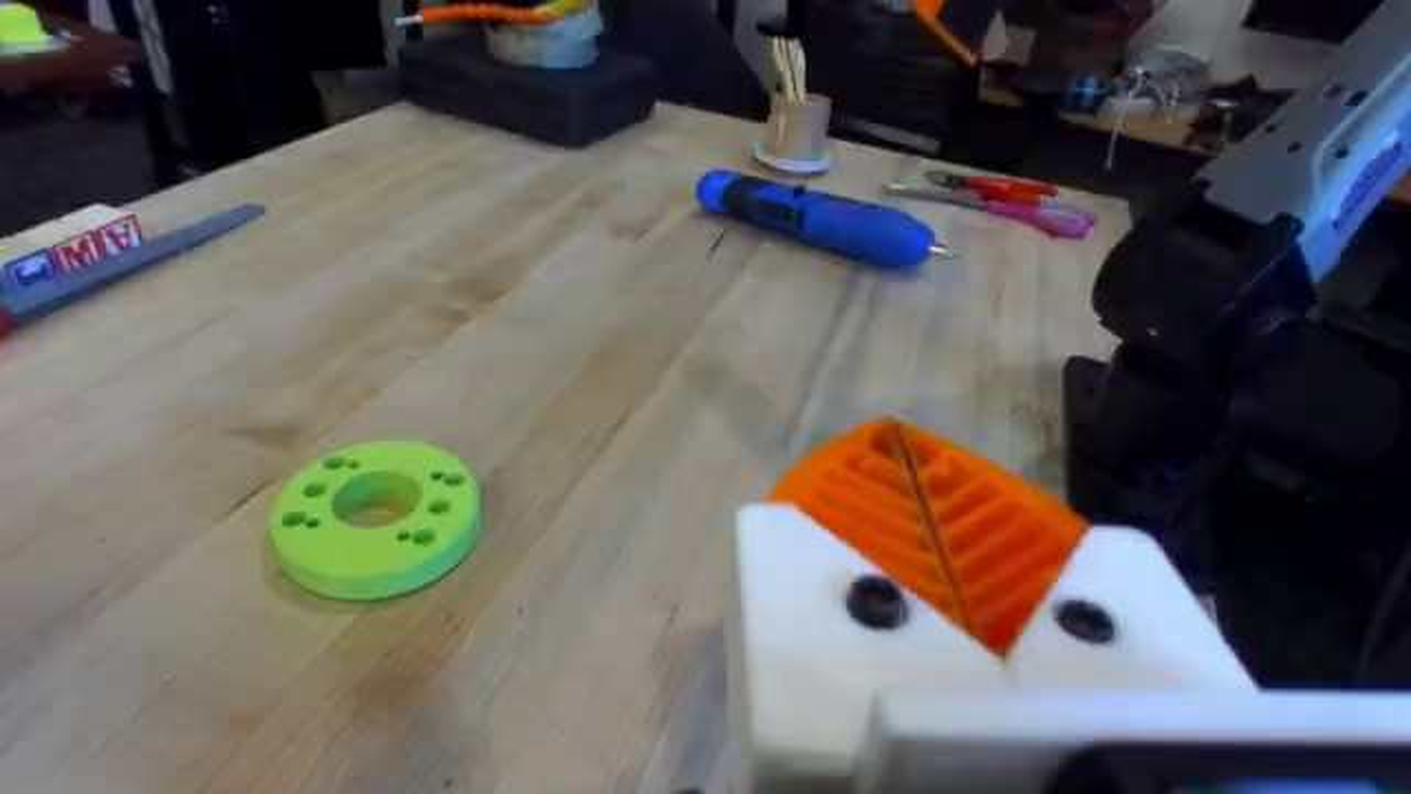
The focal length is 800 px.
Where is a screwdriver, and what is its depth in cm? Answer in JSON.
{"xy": [849, 228], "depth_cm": 64.3}
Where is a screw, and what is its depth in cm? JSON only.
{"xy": [874, 594], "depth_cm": 11.2}
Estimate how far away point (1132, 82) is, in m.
1.943
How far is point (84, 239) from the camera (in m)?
0.514
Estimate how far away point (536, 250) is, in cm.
62.1
